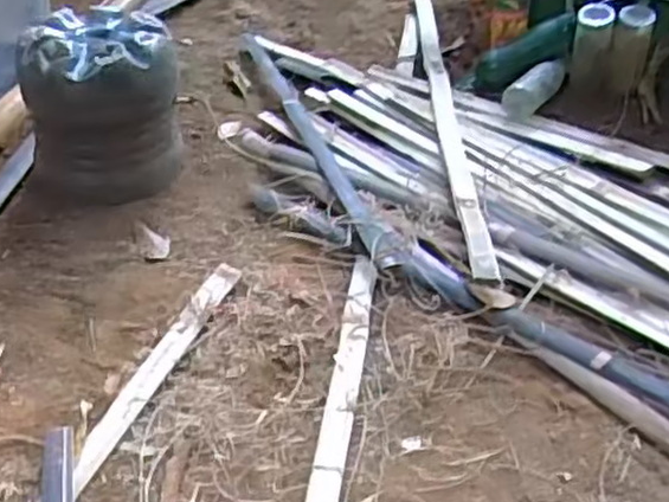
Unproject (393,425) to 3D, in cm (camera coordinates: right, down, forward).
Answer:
(6.8, 20.1, 100.2)

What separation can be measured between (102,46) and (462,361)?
0.682 metres

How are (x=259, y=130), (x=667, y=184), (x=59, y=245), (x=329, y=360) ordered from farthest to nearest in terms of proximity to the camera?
(x=259, y=130) → (x=667, y=184) → (x=59, y=245) → (x=329, y=360)

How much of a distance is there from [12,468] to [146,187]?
0.537 meters

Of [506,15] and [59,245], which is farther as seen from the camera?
[506,15]

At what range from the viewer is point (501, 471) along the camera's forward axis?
953 millimetres

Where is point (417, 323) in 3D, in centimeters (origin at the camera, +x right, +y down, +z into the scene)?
(10.8, 9.5, 113.5)

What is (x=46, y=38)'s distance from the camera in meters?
1.250

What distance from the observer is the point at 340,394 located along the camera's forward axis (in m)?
1.008

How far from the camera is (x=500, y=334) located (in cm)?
111.1

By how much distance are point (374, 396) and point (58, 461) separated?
14.62 inches

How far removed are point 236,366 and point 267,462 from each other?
16.3 cm

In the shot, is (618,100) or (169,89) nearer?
(169,89)

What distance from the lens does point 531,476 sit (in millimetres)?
945

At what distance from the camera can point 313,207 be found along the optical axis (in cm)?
132.4

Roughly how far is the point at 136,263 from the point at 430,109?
59.3 centimetres

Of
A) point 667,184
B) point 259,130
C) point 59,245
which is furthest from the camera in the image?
point 259,130

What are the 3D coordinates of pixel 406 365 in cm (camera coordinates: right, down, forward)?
(8.9, 14.1, 107.7)

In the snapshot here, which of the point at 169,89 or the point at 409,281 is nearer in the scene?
the point at 409,281

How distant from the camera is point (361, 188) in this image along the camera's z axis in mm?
1342

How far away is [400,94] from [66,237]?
2.155 feet

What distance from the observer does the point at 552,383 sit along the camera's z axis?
3.461 feet

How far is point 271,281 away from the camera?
47.65 inches
